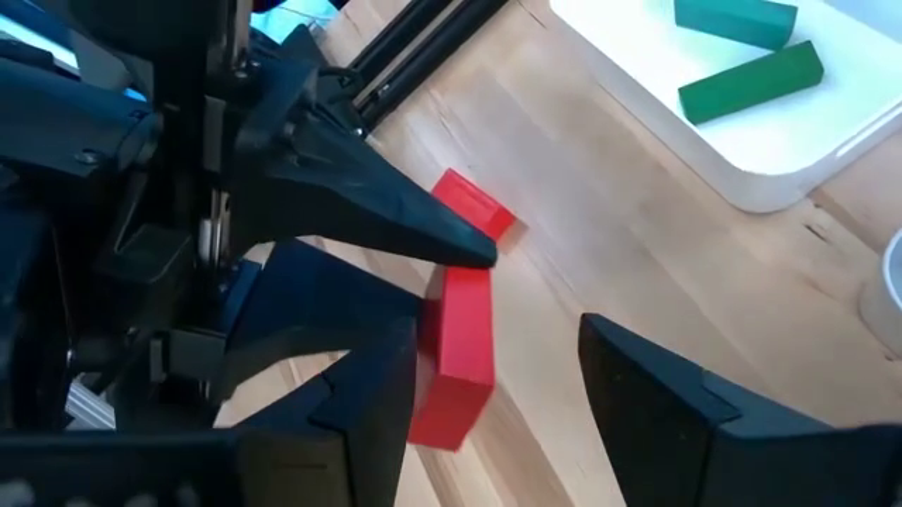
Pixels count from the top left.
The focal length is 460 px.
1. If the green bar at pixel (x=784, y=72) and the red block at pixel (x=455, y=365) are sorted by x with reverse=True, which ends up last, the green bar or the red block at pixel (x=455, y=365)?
the red block
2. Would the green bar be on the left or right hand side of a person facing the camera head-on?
left
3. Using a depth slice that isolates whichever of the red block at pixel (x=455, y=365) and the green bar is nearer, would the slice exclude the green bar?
yes
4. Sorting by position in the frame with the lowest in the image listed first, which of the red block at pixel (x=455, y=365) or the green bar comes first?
the red block
